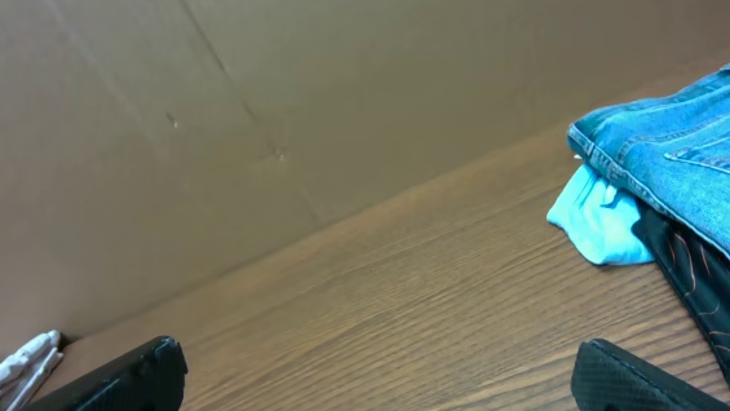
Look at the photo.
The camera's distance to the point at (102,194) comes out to 0.619 meters.
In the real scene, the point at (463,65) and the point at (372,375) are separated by 0.410 meters, point to point.
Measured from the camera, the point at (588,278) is 0.326 meters away.
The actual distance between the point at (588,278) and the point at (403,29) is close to 0.377 meters.
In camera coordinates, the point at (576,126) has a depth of 0.436 meters.
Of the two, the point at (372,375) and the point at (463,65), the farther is the point at (463,65).
